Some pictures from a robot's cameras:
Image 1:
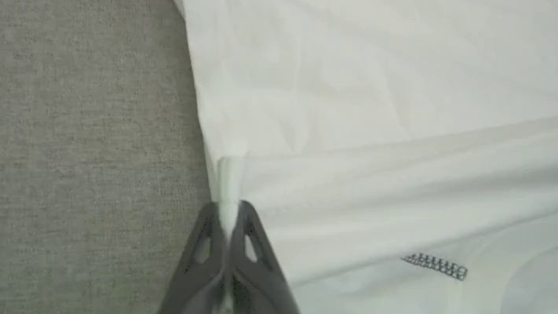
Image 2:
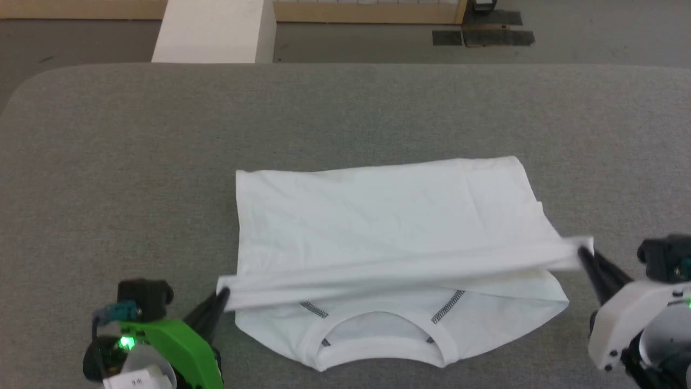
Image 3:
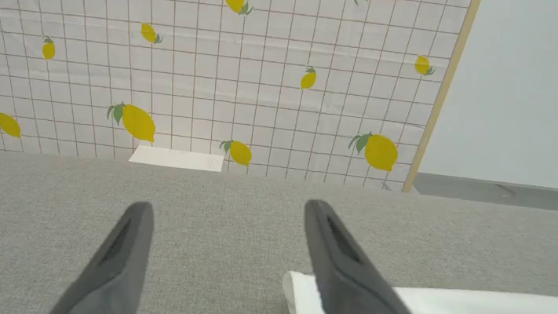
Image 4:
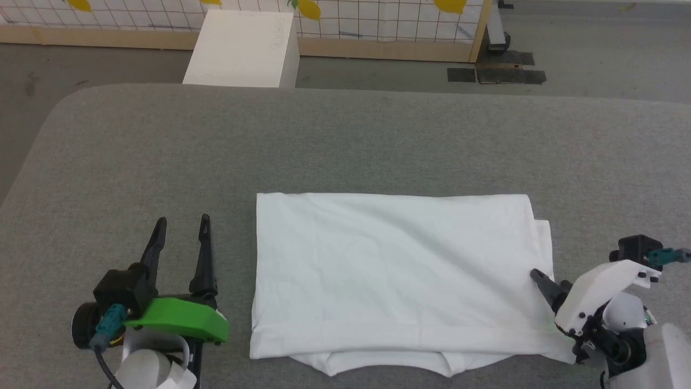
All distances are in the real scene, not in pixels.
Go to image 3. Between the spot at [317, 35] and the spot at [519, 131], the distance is 683 mm.
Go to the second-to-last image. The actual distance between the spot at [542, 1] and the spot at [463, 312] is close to 1003 mm.
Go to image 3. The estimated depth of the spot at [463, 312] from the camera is 286 mm.
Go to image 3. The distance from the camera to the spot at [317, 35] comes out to 869 mm.
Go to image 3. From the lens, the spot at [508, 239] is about 406 mm away.
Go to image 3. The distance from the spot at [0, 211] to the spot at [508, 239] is 487 mm.
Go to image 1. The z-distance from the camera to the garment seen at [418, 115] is 205 mm.
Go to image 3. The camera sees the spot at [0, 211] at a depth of 315 mm.
